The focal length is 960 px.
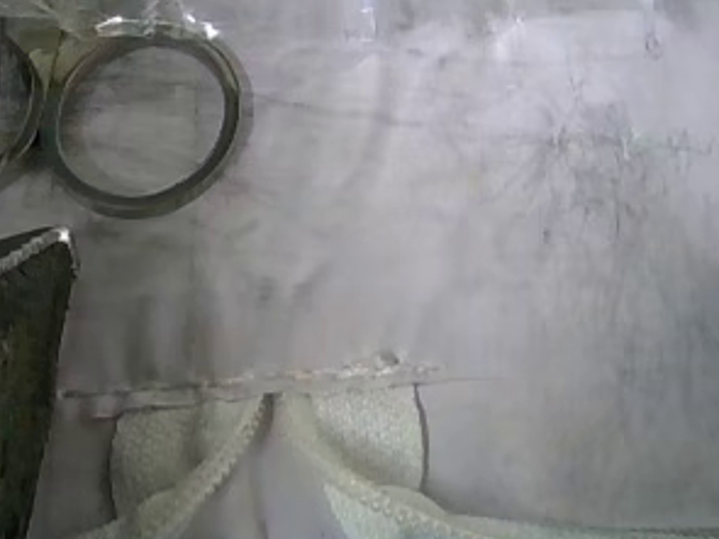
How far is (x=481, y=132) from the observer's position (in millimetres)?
118

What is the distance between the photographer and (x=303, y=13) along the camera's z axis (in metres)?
0.12

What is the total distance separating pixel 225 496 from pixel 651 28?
8.0cm

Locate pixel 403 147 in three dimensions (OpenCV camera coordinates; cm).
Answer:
(0.5, -1.5, 11.7)

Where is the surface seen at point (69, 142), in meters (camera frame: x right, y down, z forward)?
(-0.035, -0.015, 0.114)

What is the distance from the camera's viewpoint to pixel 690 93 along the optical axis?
0.12m

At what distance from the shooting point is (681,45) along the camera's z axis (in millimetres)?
125

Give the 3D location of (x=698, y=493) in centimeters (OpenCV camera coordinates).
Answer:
(3.3, 2.2, 9.8)

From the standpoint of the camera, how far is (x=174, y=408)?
10.0 centimetres

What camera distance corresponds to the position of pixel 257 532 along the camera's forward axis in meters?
0.10

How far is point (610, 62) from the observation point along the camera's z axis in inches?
4.84

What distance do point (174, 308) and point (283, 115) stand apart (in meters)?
0.03

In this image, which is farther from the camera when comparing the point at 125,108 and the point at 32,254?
the point at 125,108

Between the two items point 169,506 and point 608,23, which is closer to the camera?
point 169,506

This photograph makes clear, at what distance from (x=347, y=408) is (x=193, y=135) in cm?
3.9

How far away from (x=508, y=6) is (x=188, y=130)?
0.04 metres

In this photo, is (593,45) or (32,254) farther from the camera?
(593,45)

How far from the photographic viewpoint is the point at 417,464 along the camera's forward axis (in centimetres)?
9.8

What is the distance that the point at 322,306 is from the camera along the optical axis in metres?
0.11

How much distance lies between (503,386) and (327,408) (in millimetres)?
18
